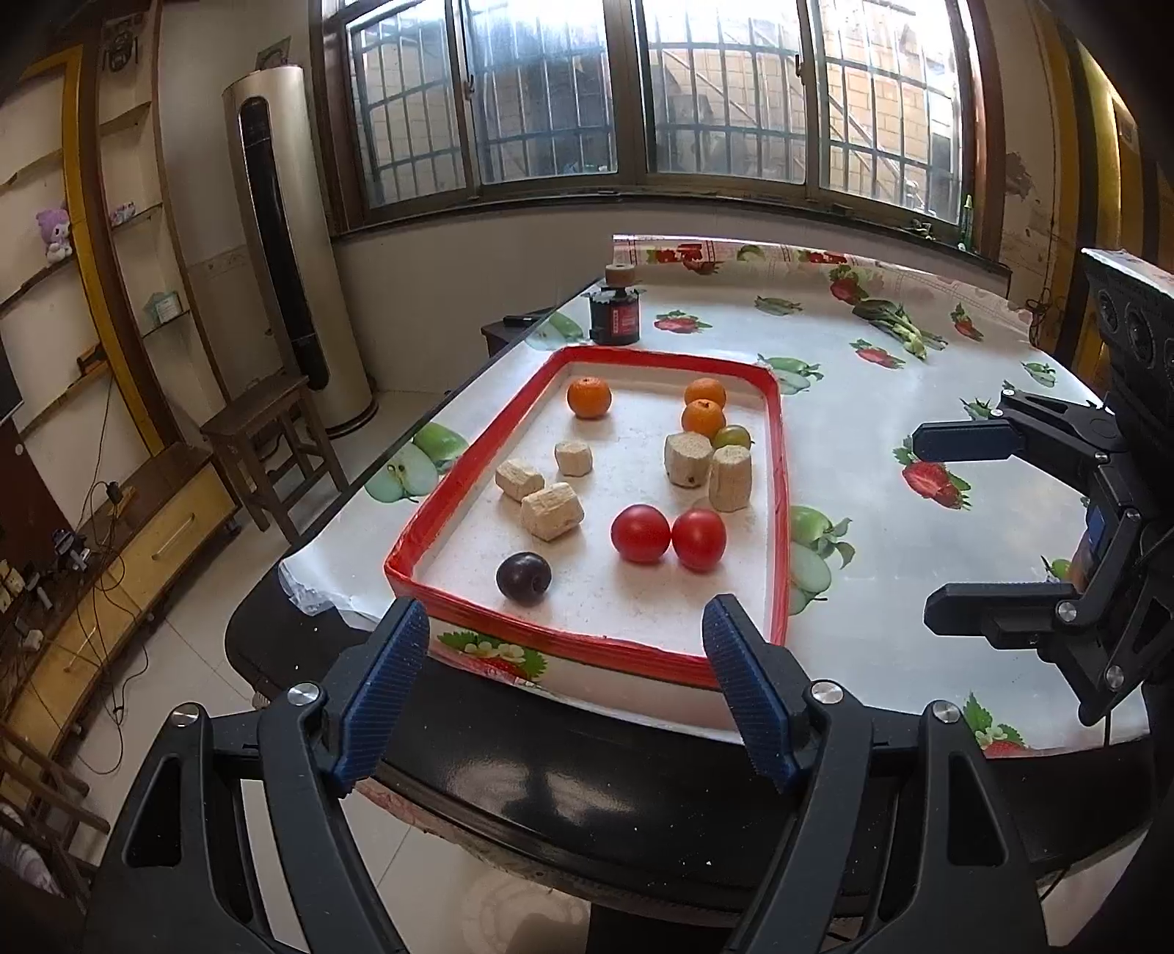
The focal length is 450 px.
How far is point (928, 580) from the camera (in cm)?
21.1
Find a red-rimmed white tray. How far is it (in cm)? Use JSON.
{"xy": [781, 470], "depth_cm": 26.9}
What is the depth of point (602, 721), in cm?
17.7
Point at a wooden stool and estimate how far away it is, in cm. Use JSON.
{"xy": [254, 407], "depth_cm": 123.6}
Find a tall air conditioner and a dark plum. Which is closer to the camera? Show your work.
Tall air conditioner: pixel (293, 242), depth ≈ 138.5 cm
Dark plum: pixel (524, 577), depth ≈ 22.5 cm
Compare the depths: 22.5 < 138.5
Closer to the camera: dark plum
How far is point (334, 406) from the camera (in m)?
1.86
